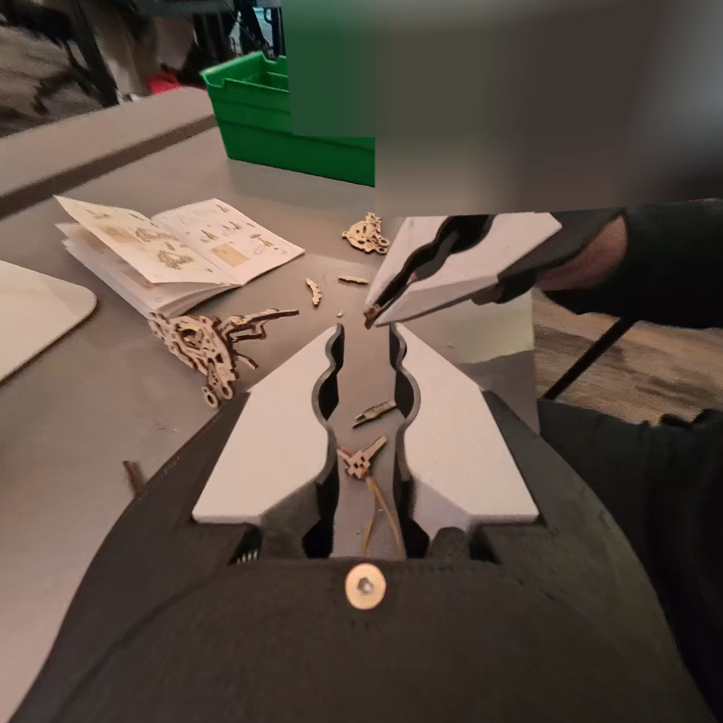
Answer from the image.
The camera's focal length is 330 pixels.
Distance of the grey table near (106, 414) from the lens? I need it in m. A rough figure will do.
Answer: Somewhere near 0.23 meters.
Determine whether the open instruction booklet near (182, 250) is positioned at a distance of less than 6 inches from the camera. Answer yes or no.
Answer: no
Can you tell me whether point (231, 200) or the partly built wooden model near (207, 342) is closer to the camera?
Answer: The partly built wooden model near (207, 342) is closer to the camera.
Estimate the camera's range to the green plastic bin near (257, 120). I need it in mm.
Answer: About 462 millimeters.
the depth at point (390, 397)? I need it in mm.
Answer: Point (390, 397) sits about 264 millimeters away.
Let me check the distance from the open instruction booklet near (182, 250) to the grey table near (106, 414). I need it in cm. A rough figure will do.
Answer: My estimate is 18 centimeters.
